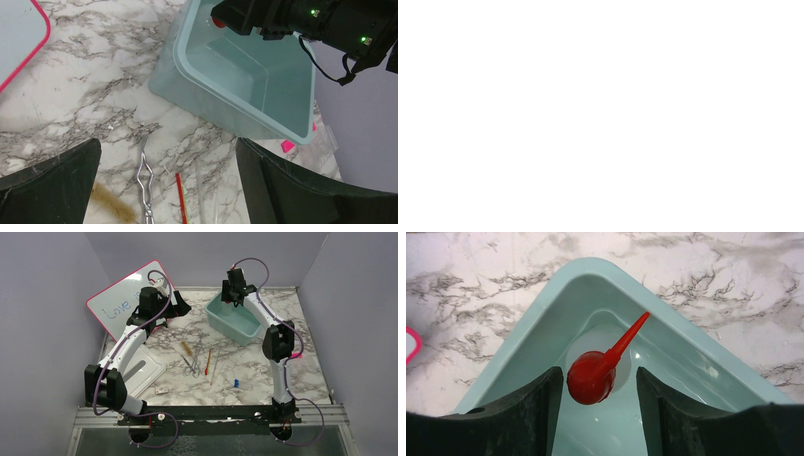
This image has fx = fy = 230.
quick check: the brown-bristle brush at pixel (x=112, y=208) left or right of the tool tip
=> left
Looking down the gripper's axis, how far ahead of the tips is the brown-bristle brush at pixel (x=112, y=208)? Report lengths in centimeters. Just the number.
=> 3.2
